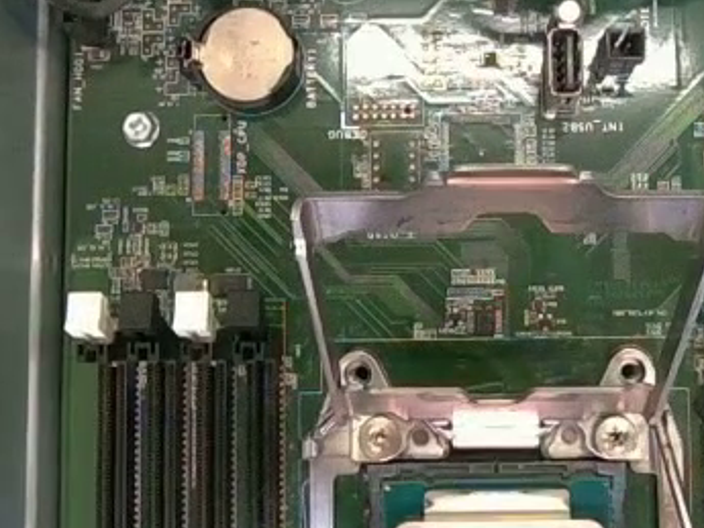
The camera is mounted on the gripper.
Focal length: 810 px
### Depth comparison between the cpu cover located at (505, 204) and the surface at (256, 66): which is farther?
It would be the surface at (256, 66).

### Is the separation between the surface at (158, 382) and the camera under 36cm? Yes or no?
yes

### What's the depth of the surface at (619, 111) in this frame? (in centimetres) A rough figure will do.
16cm or so.

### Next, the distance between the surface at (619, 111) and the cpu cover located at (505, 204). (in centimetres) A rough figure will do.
Around 7cm.

